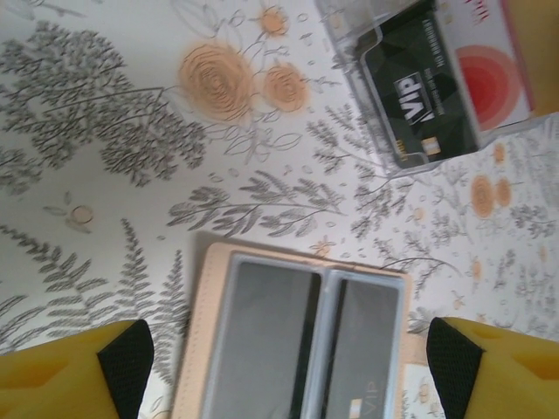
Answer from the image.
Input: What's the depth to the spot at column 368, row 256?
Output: About 0.228 meters
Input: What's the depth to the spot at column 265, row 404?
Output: About 0.173 meters
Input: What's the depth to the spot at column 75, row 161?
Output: About 0.140 meters
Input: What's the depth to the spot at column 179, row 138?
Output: About 0.163 meters
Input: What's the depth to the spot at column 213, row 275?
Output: About 0.163 meters
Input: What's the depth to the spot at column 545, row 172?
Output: About 0.386 meters
